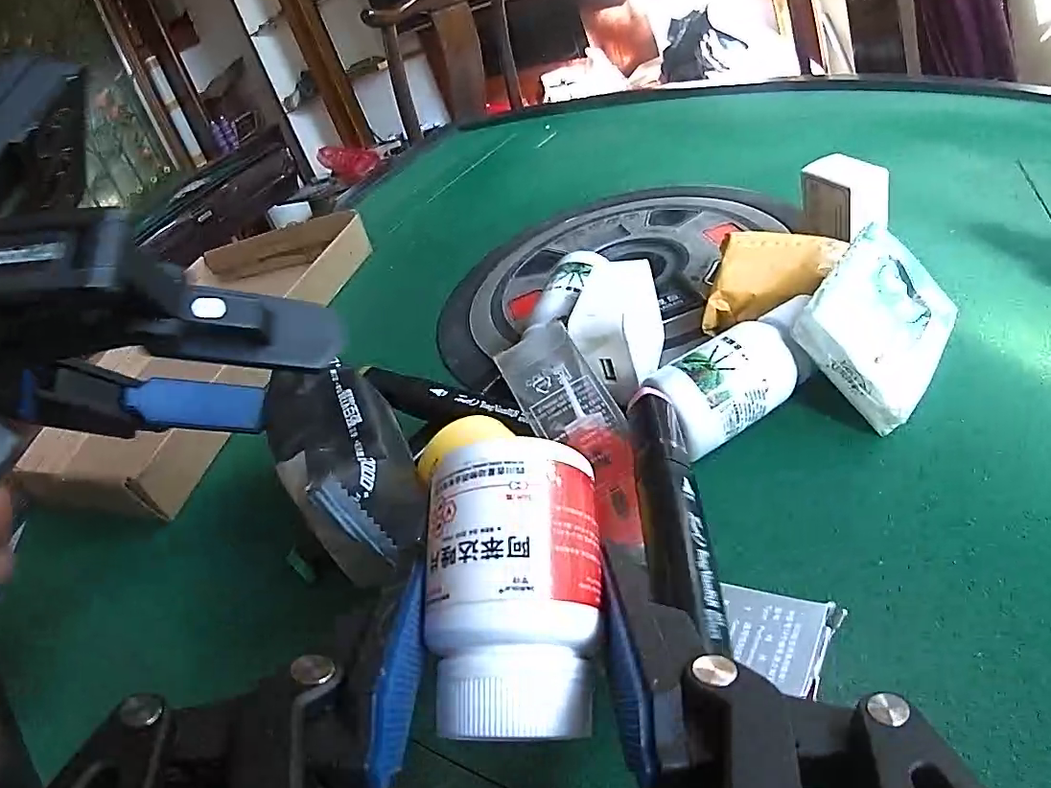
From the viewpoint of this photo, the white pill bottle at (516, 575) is 9.7 cm away.
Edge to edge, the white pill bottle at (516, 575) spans 3.1 cm.
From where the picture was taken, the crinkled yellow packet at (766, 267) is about 23.8 cm away.
